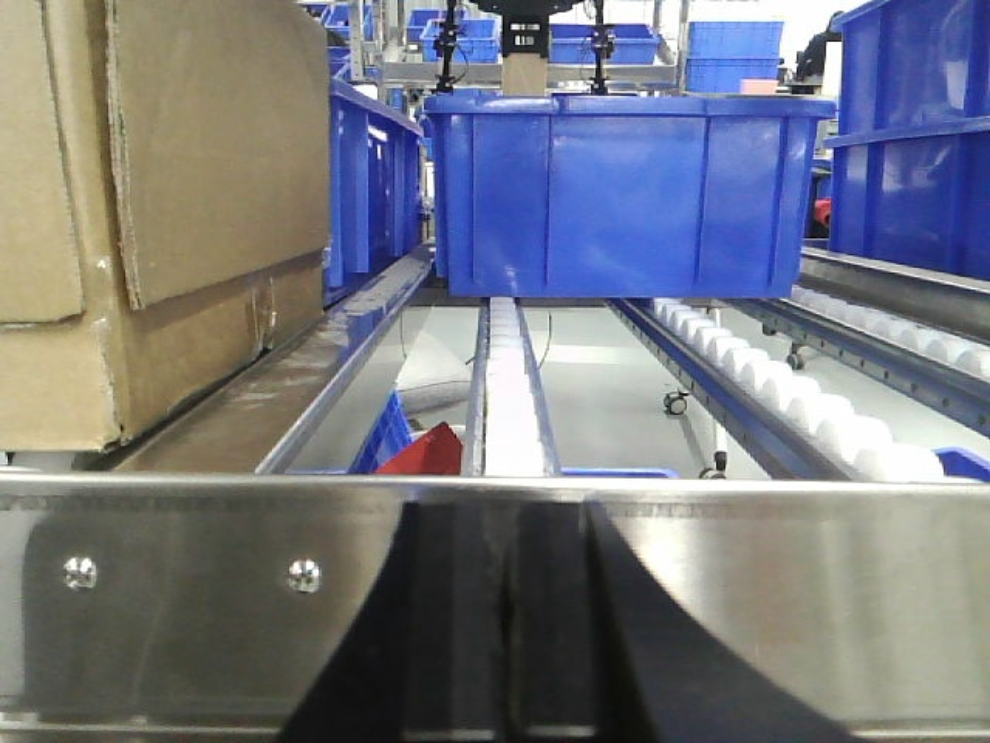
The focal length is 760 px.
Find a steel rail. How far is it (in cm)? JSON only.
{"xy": [186, 571], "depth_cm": 20.8}
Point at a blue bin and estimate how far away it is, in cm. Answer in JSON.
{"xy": [617, 192], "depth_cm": 66.7}
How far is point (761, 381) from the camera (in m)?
0.437
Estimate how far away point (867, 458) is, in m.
0.299
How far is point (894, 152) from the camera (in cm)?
87.9
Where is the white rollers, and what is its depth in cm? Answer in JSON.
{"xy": [774, 387], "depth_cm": 42.3}
